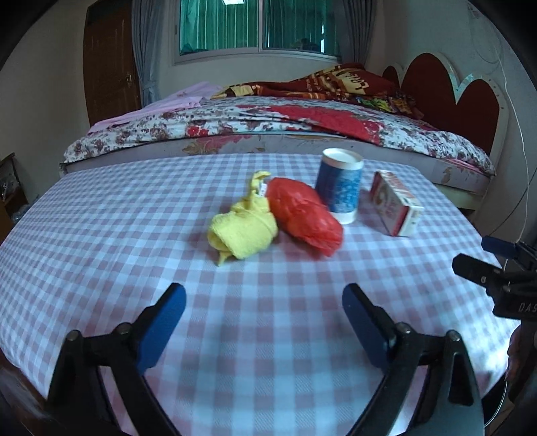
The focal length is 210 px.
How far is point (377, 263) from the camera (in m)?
0.204
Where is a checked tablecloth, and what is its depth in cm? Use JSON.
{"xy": [269, 352], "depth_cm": 14.0}
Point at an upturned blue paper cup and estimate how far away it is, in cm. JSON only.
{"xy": [341, 184], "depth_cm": 22.8}
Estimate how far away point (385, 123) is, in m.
0.508
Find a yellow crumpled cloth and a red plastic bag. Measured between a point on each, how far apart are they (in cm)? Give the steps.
Yellow crumpled cloth: pixel (243, 227), depth ≈ 19.2 cm
Red plastic bag: pixel (304, 214), depth ≈ 19.7 cm
Difference in the image plane ≈ 6.0 cm
Depth difference = 19.7 − 19.2 = 0.5 cm
Total distance = √(difference in the image plane² + depth difference²) = √(6.0² + 0.5²) = 6.0 cm
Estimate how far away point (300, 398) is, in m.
0.109
